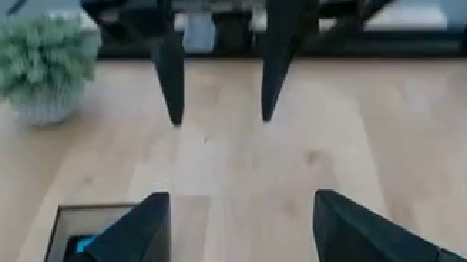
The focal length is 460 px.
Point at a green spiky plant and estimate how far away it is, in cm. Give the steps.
Position in the image: (40, 51)
Edge pixels: (38, 17), (38, 100)
Size in the image = 100 − 17 = 83 px
Actual size ≈ 10.3 cm
Distance from the camera = focal length × actual size / size in the image = 460 × 10.3 / 83 = 57.1 cm
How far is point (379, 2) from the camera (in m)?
0.66
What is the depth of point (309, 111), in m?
0.62
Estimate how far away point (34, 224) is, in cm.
49.9
